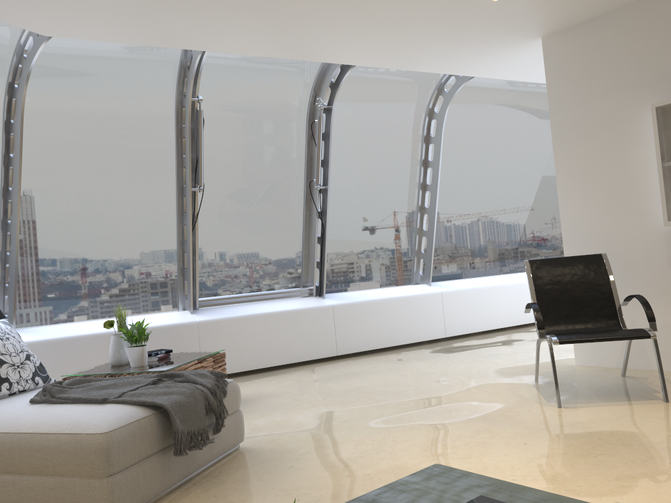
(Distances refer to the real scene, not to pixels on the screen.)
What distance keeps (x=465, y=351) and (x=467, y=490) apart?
13.0 feet

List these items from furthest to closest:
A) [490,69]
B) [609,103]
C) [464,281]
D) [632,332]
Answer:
[464,281] → [490,69] → [609,103] → [632,332]

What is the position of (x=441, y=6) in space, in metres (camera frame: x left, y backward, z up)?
(-0.80, -4.34, 1.83)

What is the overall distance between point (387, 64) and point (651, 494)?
167 inches

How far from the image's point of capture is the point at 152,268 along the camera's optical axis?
607 cm

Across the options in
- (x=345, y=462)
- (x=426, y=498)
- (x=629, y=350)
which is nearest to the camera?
(x=426, y=498)

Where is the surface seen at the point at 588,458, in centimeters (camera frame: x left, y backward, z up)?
(-122, -280, -99)

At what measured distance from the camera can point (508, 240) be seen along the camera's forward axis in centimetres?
837

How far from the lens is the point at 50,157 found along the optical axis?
213 inches

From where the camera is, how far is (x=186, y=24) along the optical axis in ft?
13.9

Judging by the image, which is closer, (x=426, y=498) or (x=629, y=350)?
(x=426, y=498)

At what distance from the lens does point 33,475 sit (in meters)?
2.58

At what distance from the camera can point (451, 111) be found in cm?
737

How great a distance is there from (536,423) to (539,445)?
0.41 metres

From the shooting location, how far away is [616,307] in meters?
4.33

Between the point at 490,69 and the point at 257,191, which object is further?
the point at 257,191

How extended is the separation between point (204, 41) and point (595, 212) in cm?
349

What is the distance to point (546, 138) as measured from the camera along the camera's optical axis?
327 inches

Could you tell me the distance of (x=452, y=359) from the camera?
232 inches

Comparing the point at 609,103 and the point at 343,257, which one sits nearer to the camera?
the point at 609,103

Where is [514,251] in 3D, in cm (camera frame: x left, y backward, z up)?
(-262, -848, 0)

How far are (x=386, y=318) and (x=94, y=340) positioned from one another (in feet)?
10.5

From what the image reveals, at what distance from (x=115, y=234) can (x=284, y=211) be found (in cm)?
183
